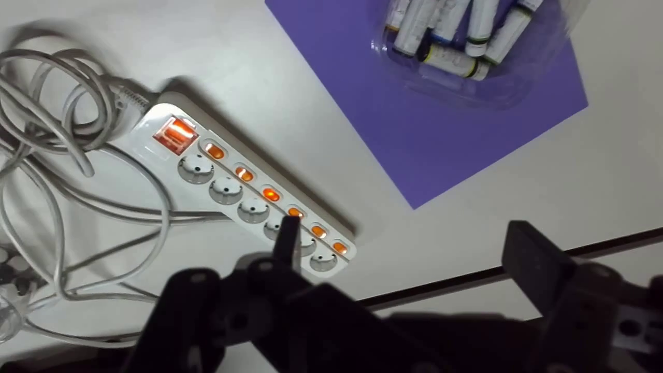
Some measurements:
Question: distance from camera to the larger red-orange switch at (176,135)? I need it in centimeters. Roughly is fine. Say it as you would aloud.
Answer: forty centimetres

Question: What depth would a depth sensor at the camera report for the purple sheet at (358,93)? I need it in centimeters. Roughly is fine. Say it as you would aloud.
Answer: forty-four centimetres

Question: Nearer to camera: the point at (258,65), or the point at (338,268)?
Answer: the point at (258,65)

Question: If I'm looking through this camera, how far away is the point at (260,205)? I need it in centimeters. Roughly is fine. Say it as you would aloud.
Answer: forty-eight centimetres

